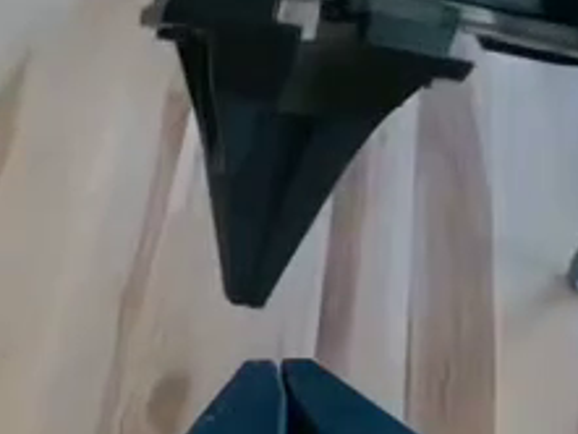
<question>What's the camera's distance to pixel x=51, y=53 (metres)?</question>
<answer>around 0.514 m</answer>
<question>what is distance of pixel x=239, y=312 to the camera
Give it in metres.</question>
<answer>around 0.426 m</answer>
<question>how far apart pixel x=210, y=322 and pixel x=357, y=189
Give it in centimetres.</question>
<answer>around 11.8 cm</answer>
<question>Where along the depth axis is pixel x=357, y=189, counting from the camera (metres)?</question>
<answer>around 0.479 m</answer>
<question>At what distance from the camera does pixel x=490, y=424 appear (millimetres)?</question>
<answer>around 408 mm</answer>
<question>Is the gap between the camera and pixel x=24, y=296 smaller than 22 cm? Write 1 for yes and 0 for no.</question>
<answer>0</answer>
